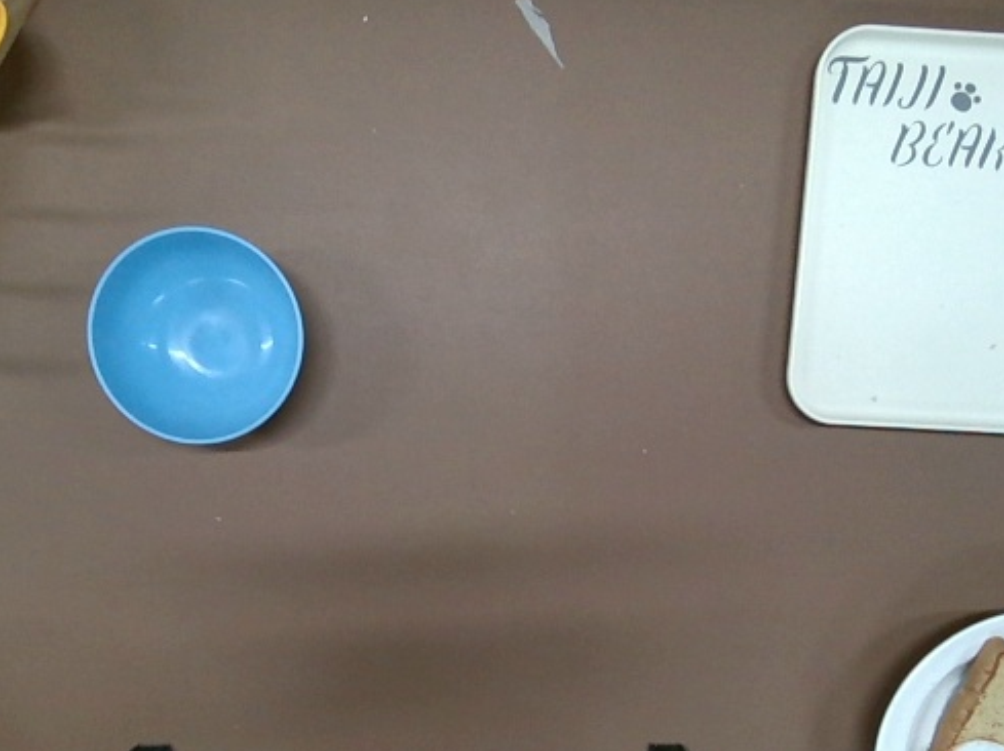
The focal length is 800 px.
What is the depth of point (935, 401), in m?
0.555
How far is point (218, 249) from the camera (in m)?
0.506
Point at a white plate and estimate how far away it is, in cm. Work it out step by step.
Position in the image: (957, 302)
Edge pixels: (949, 430), (971, 32)
Size in pixels = √((971 - 949)² + (430 - 32)²) = 399 px
Actual size ≈ 26.7 cm
Distance from the camera = focal length · actual size / size in pixels = 800 · 26.7 / 399 = 53.5 cm
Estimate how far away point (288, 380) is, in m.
0.517
